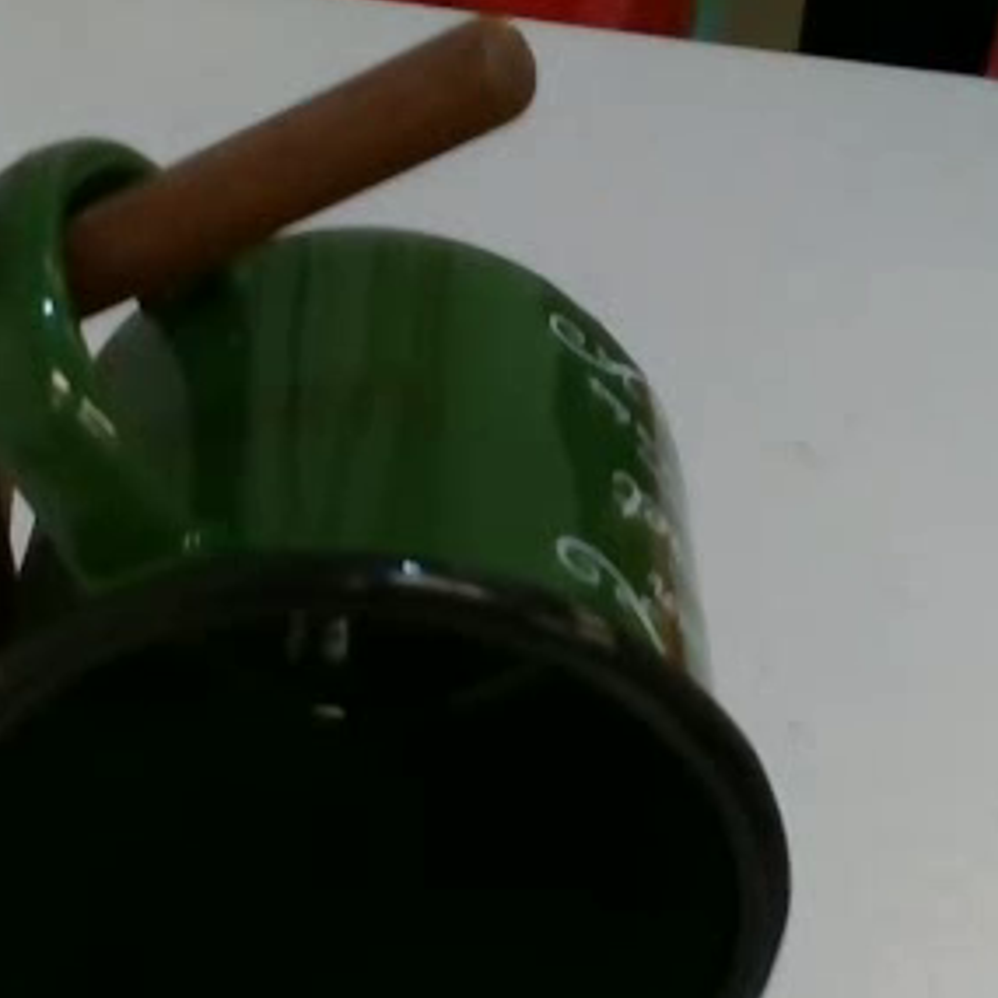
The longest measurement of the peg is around 0.046 m.
